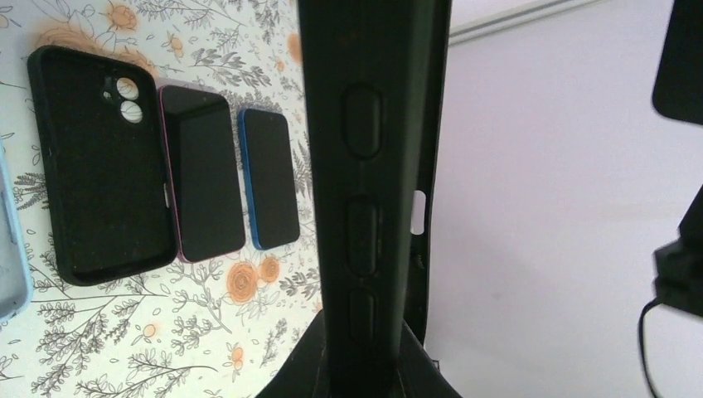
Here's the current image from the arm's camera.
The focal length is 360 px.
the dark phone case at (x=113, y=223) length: 153 mm
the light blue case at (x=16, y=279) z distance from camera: 198 mm
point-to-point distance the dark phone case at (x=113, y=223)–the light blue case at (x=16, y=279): 58 mm
